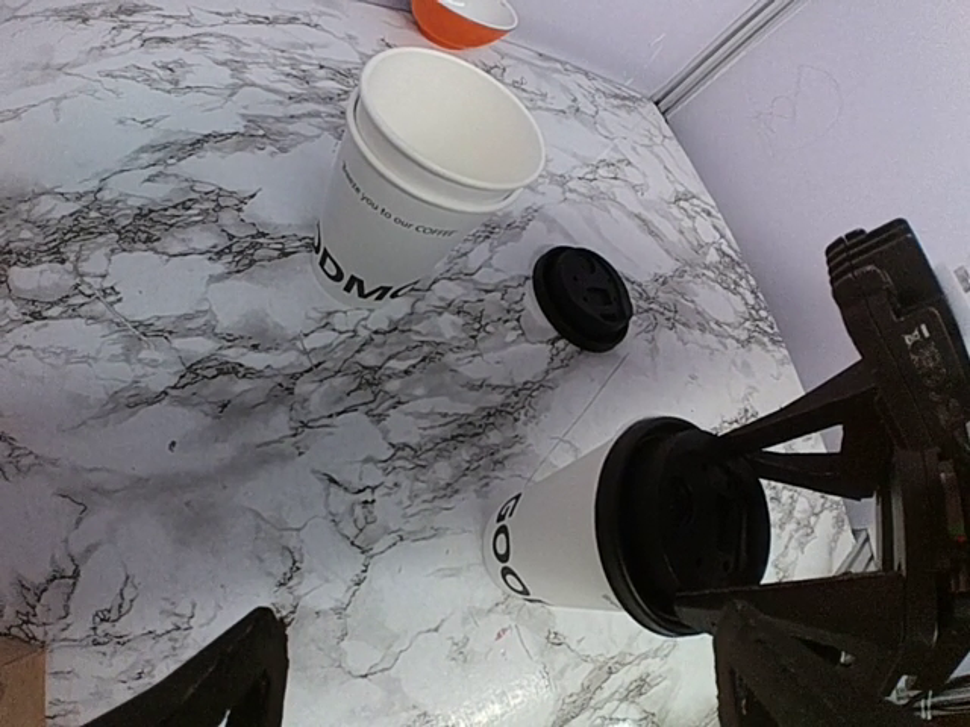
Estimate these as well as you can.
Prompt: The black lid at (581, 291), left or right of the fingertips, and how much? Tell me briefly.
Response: About 6.1 cm to the right.

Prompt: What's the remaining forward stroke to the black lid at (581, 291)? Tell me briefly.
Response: I'd say 29.3 cm.

